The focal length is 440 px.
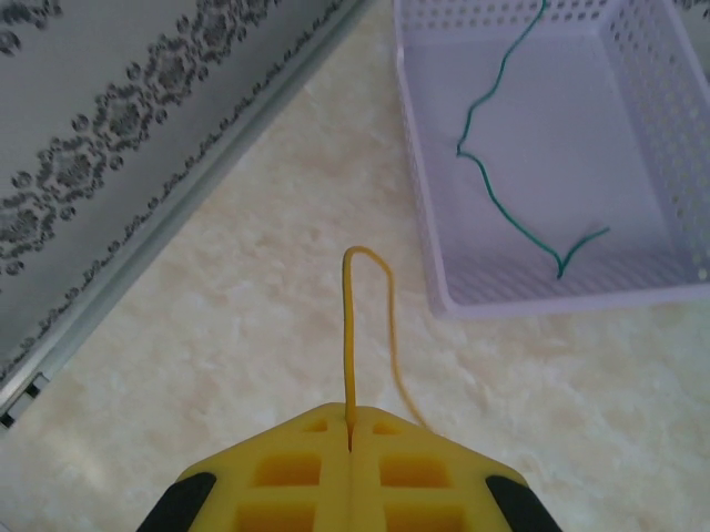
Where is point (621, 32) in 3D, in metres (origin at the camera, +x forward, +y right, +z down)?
(0.445, 0.283, -0.245)

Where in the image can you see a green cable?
(493, 197)

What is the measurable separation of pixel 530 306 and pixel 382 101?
0.884 ft

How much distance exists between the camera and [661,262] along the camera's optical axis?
0.40 meters

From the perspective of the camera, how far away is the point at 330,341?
37.8cm

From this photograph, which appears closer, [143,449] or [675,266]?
[143,449]

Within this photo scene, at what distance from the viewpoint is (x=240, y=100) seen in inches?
19.18

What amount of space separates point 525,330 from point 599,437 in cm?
10.2

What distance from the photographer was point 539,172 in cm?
42.7

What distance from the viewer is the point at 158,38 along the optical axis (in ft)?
1.15

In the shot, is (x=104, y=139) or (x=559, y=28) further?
(x=559, y=28)

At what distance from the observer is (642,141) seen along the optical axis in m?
0.43

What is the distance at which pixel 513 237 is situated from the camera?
405mm

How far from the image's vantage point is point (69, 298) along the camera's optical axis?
0.43 m

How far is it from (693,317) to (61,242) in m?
0.56

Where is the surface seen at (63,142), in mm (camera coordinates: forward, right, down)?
(329, -216, -97)

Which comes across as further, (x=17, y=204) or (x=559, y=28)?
(x=559, y=28)

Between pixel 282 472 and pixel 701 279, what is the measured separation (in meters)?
0.44
